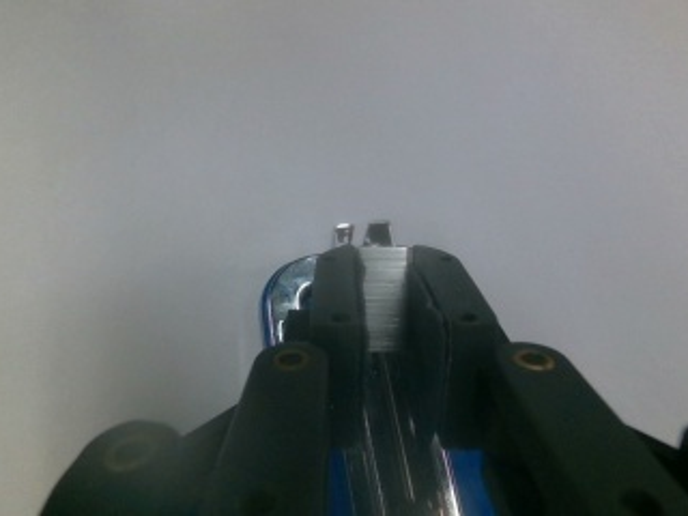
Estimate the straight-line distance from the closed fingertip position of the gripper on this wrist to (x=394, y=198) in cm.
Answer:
6.3

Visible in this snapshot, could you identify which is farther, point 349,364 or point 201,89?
point 201,89

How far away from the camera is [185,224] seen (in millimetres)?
160

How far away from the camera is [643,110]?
19.3 cm

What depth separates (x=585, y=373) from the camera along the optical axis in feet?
0.480

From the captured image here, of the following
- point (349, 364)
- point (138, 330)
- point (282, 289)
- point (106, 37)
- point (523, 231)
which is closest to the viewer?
point (349, 364)

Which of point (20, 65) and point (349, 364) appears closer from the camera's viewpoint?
point (349, 364)

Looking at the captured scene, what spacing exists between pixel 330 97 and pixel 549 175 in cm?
9.0

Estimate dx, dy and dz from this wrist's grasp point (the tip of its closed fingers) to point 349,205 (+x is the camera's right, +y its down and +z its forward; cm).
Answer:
(-0.6, -2.5, 5.4)

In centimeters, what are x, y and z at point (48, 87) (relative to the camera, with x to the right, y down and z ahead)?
(-11.6, -6.7, 18.2)

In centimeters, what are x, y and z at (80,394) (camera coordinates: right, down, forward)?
(-7.7, 4.0, 13.6)

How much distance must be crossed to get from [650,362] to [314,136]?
0.453ft

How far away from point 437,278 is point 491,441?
3.0cm

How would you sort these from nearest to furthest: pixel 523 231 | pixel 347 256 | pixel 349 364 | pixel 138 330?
pixel 349 364 → pixel 347 256 → pixel 138 330 → pixel 523 231

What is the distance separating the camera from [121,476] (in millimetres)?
53

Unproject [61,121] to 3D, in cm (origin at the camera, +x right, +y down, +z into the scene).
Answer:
(-10.7, -5.2, 17.5)

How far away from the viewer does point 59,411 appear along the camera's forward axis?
0.438 ft

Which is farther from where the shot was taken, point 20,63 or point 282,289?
point 20,63

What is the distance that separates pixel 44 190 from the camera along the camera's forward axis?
163 millimetres

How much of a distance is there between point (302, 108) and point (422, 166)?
0.053 metres

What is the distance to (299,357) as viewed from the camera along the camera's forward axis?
0.070m

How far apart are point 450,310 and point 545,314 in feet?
0.302

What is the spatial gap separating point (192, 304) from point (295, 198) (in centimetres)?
5.1

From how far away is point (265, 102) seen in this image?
0.184 metres

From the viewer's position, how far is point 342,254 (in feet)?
0.327

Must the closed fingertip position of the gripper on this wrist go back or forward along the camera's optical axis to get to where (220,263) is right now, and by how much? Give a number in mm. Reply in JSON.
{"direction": "forward", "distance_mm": 43}

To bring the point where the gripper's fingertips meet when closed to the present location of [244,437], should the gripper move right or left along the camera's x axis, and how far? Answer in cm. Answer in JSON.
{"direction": "left", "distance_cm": 2.0}
